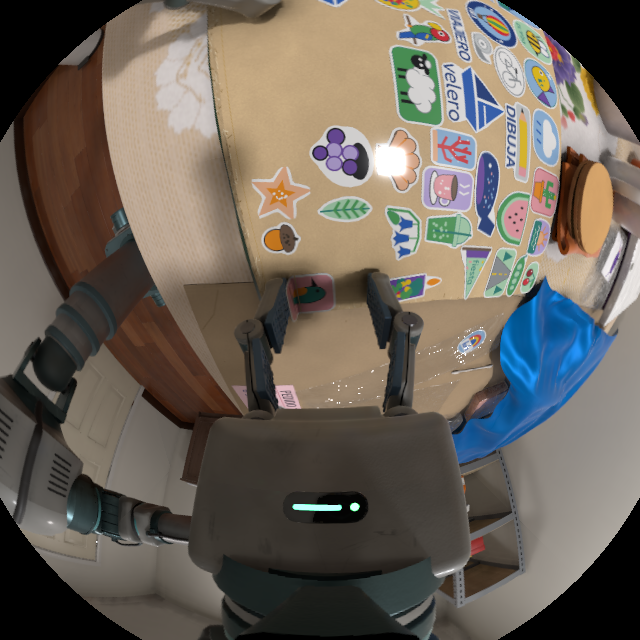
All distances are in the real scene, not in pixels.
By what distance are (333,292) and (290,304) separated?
0.031 m

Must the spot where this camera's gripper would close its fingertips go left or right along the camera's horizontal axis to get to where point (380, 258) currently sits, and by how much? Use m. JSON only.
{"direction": "right", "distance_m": 0.034}

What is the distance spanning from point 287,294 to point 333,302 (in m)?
0.036

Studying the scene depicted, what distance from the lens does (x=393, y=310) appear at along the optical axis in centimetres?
10.7

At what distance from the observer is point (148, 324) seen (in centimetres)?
117.8

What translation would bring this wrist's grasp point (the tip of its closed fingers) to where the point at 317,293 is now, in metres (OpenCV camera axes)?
(-0.007, -0.007, 0.016)

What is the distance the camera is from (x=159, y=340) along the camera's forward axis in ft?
4.192

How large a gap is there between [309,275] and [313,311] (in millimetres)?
30

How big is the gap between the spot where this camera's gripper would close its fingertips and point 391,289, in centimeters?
3.9

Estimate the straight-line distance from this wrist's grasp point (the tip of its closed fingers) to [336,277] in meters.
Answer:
0.020

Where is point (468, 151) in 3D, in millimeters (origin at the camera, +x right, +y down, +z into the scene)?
(89, -101, 83)

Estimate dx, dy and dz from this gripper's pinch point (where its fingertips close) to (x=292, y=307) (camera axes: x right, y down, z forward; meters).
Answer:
(-0.024, 0.003, 0.013)

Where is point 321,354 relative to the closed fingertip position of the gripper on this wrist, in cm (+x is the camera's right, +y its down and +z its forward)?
(-0.4, 4.4, 7.0)

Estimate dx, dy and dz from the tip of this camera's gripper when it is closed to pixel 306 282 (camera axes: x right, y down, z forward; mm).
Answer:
(-14, -14, 10)

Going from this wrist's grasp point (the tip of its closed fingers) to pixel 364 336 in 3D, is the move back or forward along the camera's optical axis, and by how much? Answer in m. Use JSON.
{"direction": "forward", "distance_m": 0.055}

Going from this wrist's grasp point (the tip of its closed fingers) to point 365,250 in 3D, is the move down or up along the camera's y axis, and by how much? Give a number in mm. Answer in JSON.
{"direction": "up", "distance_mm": 32}

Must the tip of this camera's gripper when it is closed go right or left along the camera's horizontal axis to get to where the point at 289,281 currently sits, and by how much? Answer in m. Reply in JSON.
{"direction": "left", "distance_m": 0.025}

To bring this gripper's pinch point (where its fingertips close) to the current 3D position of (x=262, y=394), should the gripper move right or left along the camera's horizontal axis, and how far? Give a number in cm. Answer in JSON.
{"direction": "left", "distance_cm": 2.7}

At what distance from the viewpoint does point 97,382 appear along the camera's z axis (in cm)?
116.4

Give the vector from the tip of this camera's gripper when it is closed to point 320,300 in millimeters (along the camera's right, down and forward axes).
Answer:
(-5, -2, 20)
